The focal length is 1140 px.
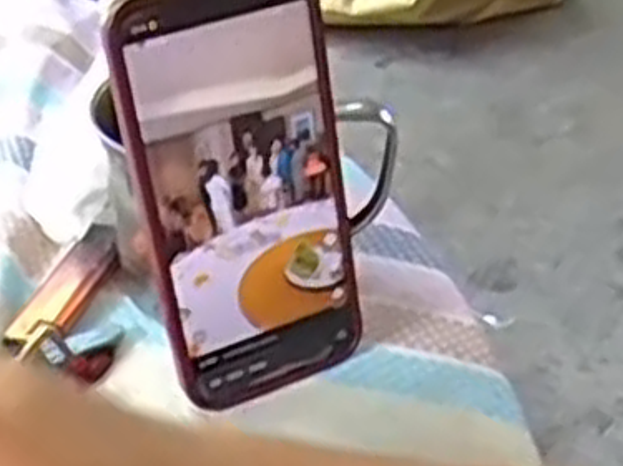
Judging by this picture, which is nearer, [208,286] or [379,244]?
[208,286]

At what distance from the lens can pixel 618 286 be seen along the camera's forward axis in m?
1.781

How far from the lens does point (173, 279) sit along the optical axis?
411mm

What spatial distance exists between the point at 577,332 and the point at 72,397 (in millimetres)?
1469

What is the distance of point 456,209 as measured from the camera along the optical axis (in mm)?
1924

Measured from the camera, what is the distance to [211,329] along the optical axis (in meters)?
0.424

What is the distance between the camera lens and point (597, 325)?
1.690 meters

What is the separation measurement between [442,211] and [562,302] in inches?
13.71

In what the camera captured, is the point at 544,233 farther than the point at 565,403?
Yes

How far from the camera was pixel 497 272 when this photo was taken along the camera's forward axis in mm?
1825

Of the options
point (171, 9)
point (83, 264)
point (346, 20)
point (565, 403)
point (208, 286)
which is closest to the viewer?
point (171, 9)

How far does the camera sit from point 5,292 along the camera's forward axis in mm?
485

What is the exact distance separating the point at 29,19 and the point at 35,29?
0.015 metres

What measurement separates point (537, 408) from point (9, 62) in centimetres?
107.9

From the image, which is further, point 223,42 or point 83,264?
point 83,264

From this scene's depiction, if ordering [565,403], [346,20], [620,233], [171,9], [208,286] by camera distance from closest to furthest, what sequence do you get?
[171,9], [208,286], [565,403], [620,233], [346,20]

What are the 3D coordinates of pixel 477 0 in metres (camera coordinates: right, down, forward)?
(0.341, -0.477, 2.354)

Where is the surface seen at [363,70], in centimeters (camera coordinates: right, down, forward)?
(10.4, -32.9, 231.8)

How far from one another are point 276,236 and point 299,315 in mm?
37

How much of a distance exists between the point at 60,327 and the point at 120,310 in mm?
27

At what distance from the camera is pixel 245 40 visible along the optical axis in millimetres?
391

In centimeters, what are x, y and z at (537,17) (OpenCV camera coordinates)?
(46.1, -44.0, 234.2)

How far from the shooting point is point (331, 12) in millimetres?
2392
